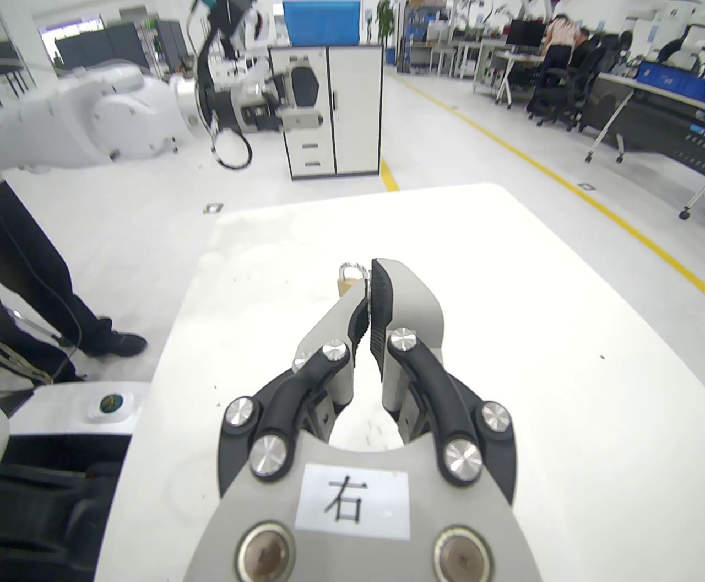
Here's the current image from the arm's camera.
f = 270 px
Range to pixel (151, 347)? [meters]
1.094 meters.
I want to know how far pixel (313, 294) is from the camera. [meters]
It's 0.360 meters away.
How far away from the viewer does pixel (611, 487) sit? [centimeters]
Close to 18.3 centimeters.
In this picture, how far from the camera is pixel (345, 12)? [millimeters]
Its depth is about 1531 millimeters.
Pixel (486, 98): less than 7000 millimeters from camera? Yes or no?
yes
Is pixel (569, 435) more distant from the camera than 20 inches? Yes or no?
no
